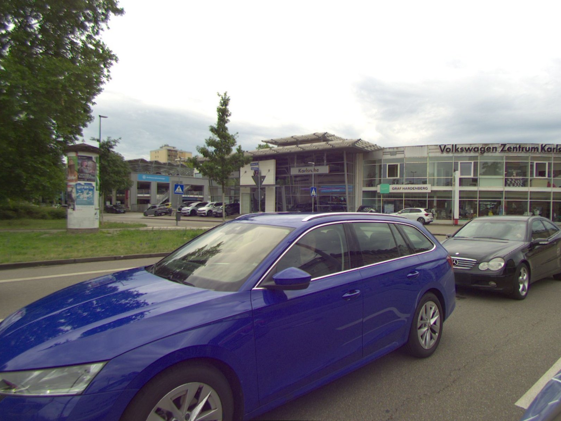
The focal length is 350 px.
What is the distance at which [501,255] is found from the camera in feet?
19.2

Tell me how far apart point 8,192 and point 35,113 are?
20.7ft

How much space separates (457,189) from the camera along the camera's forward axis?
3017 cm

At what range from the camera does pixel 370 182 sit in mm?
36787

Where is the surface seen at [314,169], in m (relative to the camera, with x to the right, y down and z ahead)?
(3.60, -4.05, 36.25)

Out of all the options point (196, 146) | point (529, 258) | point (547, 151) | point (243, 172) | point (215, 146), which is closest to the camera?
point (529, 258)

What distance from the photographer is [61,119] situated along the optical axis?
19867 mm

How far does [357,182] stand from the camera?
36874 mm

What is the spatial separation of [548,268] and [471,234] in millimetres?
2033

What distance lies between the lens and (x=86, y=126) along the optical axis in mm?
26661

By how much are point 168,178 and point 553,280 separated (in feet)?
235

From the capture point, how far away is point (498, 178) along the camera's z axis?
31689mm

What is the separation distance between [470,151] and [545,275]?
28.4 meters

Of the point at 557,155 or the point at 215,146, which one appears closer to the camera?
the point at 215,146

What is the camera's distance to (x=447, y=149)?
3250 centimetres

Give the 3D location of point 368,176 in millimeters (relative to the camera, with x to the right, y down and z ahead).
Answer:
(9469, -3482, 37300)

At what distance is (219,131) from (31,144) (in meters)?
16.4

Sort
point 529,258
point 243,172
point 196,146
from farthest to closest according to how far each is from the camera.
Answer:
point 243,172, point 196,146, point 529,258

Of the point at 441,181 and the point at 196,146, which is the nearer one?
the point at 196,146

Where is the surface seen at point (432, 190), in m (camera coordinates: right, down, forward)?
(14.54, -1.86, 33.08)

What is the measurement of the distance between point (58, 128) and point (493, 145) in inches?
1342

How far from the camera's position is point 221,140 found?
16813 millimetres

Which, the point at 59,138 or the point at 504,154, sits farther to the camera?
the point at 504,154
